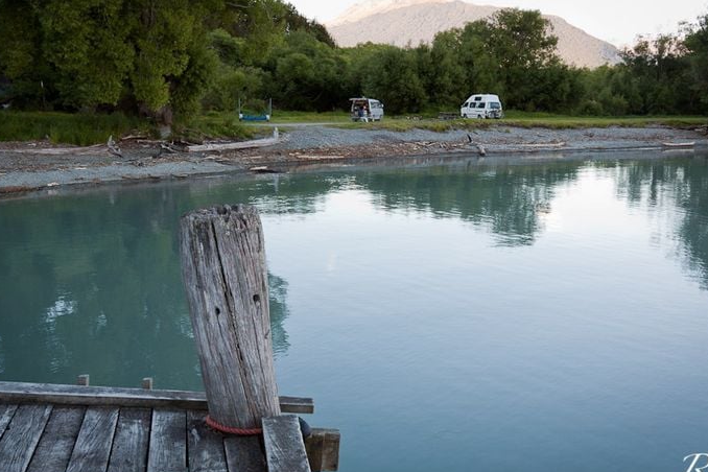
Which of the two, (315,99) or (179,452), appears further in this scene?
(315,99)

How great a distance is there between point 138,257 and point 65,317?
4.21 meters

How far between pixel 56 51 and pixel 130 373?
1857cm

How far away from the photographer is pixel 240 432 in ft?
13.7

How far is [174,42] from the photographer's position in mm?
26390

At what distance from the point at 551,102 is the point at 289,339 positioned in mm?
48375

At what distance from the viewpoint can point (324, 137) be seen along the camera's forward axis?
34701 mm

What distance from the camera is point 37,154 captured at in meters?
25.7

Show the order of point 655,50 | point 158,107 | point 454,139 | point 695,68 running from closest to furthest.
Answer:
1. point 158,107
2. point 454,139
3. point 695,68
4. point 655,50

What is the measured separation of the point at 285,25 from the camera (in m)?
30.3

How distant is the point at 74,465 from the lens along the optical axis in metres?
3.86

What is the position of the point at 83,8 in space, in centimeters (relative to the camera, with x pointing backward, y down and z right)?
(-2378, -731, -873)

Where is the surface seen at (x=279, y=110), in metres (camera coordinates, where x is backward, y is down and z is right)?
(-49.88, -8.49, -5.04)

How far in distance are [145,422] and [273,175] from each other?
24.1 metres

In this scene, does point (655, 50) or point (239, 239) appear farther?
point (655, 50)

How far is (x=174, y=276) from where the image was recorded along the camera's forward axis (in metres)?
14.2

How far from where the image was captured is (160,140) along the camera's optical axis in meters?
29.5

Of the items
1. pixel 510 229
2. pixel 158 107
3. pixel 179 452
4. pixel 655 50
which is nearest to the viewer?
pixel 179 452

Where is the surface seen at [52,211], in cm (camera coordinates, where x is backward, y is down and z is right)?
(-2011, -67, -818)

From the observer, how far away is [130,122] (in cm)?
2925

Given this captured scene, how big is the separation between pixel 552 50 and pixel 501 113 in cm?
1378

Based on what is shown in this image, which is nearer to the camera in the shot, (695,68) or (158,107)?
(158,107)

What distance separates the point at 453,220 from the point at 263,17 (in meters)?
13.0
